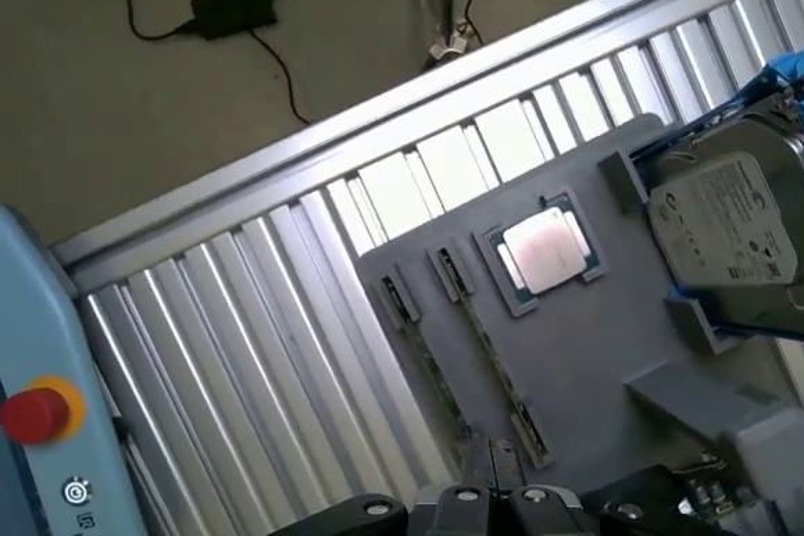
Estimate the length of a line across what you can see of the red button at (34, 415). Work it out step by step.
Physical size ≈ 2.9 cm
Edge pixels: (34, 389), (34, 443)
Size in pixels = 443 - 389 = 54 px
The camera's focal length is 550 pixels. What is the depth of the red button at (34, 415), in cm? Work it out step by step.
Distance = focal length * physical size / size in pixels = 550 * 2.9 / 54 = 29.5 cm
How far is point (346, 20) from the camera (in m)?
1.19
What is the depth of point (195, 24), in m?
1.19
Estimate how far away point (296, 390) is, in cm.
34.7
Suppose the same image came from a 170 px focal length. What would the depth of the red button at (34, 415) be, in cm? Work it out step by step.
Distance = focal length * physical size / size in pixels = 170 * 2.9 / 54 = 9.1 cm
